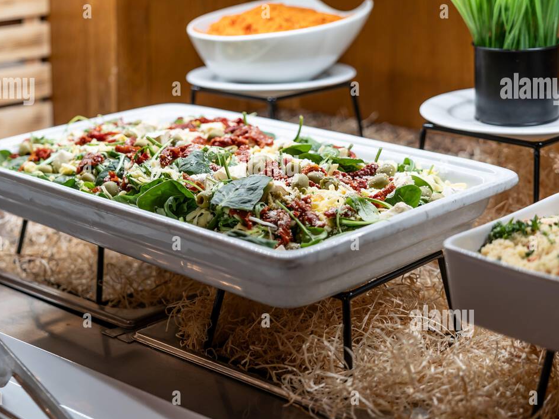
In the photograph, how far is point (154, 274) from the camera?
2.27 m

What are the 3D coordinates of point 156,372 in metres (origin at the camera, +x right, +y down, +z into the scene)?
(-0.25, 0.33, 1.79)

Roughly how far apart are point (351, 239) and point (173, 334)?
2.08 feet

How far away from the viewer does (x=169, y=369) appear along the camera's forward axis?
5.93 ft

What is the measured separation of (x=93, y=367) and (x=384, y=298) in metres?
0.64

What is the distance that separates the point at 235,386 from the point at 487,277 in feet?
1.93

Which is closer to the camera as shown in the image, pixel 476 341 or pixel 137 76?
pixel 476 341

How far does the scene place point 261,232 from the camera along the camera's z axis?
5.16ft

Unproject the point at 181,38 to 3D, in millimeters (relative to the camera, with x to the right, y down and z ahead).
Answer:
(-386, -673, 3511)

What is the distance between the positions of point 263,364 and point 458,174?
571 mm

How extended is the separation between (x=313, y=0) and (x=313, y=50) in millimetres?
458

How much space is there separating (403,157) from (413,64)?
1513mm

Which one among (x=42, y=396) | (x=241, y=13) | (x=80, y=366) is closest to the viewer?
(x=42, y=396)

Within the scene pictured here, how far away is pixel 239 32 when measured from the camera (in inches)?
110

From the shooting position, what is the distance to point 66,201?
5.96 feet

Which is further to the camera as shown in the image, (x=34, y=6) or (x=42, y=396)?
(x=34, y=6)

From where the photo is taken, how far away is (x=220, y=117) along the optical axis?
7.79ft

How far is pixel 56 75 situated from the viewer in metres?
3.46

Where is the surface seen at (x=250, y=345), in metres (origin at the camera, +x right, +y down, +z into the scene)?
(-0.06, 0.28, 1.85)

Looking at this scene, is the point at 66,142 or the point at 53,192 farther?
the point at 66,142

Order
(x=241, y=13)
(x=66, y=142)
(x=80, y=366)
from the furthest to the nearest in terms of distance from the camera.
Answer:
(x=241, y=13)
(x=66, y=142)
(x=80, y=366)

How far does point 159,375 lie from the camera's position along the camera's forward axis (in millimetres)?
1780

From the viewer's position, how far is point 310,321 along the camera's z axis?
1887 millimetres
